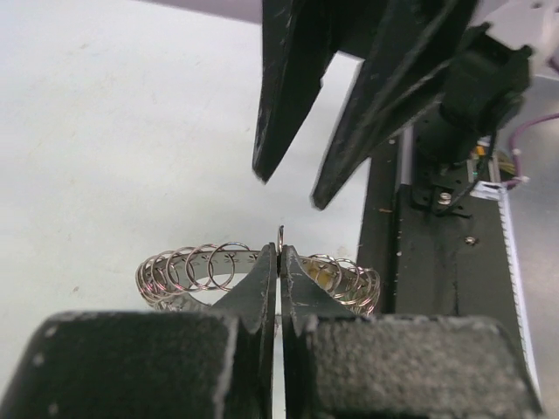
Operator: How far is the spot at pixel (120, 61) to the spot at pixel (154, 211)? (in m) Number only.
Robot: 0.296
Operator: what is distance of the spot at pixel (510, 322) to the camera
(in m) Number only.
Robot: 0.321
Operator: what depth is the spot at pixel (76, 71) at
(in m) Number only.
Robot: 0.495
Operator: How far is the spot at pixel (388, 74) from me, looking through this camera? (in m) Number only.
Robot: 0.114
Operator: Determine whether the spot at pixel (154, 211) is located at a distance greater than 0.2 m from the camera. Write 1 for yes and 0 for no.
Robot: 1
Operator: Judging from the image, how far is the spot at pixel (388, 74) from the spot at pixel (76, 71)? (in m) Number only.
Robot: 0.533
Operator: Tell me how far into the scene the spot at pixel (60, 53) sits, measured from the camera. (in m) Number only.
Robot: 0.515
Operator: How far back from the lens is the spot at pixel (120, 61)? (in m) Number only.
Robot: 0.516
